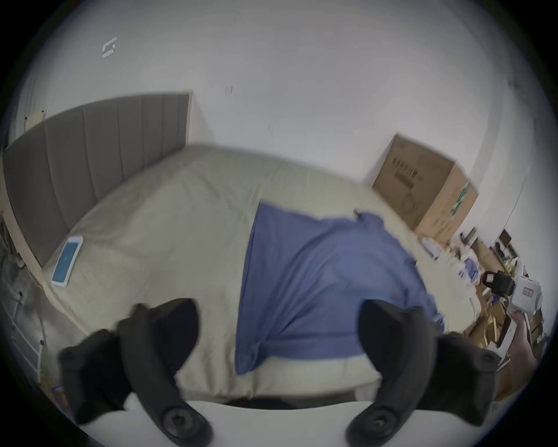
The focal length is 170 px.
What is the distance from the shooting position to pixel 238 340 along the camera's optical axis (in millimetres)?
229

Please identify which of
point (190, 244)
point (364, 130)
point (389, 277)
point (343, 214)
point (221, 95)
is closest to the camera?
point (190, 244)

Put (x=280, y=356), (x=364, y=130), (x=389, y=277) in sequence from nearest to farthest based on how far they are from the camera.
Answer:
1. (x=280, y=356)
2. (x=389, y=277)
3. (x=364, y=130)

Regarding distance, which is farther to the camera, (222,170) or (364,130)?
(364,130)

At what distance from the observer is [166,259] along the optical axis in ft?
0.99

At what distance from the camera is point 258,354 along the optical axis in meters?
0.22

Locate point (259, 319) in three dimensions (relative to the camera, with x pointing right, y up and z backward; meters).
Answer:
(-0.036, -0.174, -0.269)

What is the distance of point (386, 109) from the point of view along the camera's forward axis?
0.84 m

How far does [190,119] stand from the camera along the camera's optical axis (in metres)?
0.91

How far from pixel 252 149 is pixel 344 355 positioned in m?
1.17

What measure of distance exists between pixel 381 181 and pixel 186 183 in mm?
1321

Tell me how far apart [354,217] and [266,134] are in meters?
0.80

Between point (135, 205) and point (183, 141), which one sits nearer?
point (135, 205)

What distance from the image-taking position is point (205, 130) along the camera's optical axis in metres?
0.98

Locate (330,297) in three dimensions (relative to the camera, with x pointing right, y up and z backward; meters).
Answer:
(0.117, -0.165, -0.339)

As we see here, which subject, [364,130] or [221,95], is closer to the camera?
[221,95]

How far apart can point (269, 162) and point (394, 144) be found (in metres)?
1.00

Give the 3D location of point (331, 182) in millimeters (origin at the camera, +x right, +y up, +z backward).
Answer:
(312, 249, -932)

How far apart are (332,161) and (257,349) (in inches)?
48.14

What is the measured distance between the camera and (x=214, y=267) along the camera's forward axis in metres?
0.33

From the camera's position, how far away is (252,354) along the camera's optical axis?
0.21 m

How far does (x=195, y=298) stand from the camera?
0.27 meters

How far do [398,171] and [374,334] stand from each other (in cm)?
127.0
